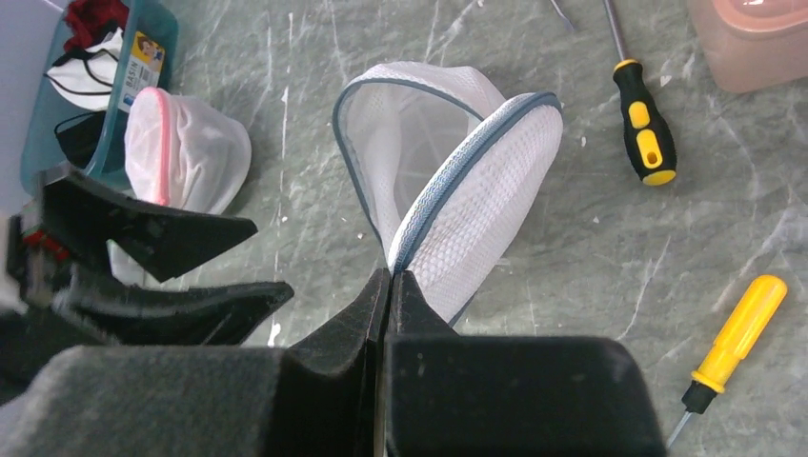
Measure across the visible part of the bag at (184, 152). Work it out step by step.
Real span ~ 14.8 cm
Endpoints: (124, 137), (247, 168)
Apparent span = sqrt((247 - 124)**2 + (168 - 137)**2) = 127 px
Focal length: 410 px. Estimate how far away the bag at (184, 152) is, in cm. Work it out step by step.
Distance from the camera = focal length * real span / apparent span = 410 * 14.8 / 127 = 47.8 cm
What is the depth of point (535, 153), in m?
0.176
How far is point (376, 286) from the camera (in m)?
0.122
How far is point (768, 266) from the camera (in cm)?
27.1
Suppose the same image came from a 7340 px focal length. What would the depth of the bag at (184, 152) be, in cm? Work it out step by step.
Distance from the camera = focal length * real span / apparent span = 7340 * 14.8 / 127 = 855.4 cm
